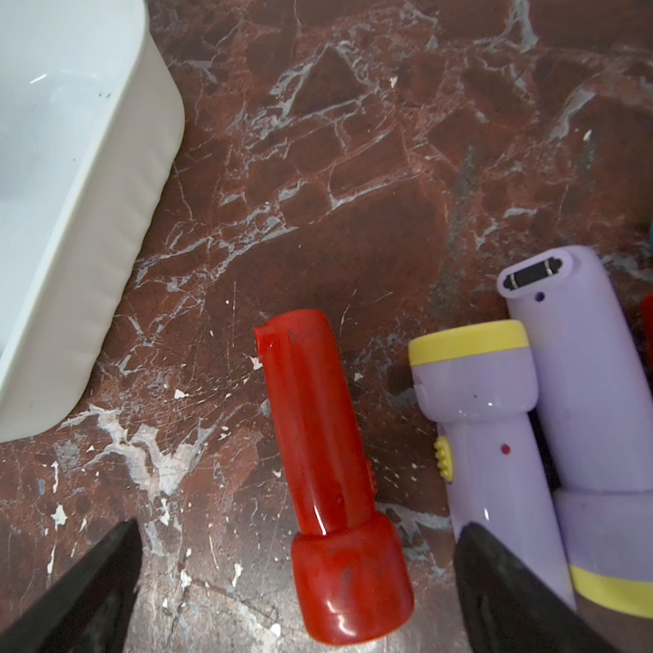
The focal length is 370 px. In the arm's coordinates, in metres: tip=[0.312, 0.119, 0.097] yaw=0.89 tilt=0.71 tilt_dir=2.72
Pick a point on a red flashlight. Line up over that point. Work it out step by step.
Red flashlight: at (320, 452)
Spot straight below the gripper: (326, 494)
Offset right in the image ≈ -0.003 m
Offset up in the image ≈ 0.015 m
Image right, in the arm's axes = (cos(yaw), sin(yaw)) = (cos(0.89), sin(0.89)) = (0.629, 0.777)
Image up, in the arm's axes = (-sin(yaw), cos(yaw)) = (-0.777, 0.629)
Move = offset right · image right + offset up · image up = -0.003 · (0.629, 0.777) + 0.015 · (-0.777, 0.629) = (-0.014, 0.007) m
Target = tip + move = (0.312, 0.119) + (-0.014, 0.007) = (0.298, 0.126) m
Length of the move = √((-0.014)² + 0.007²) = 0.016 m
Lined up already (within 0.02 m)? 0.016 < 0.02, so yes
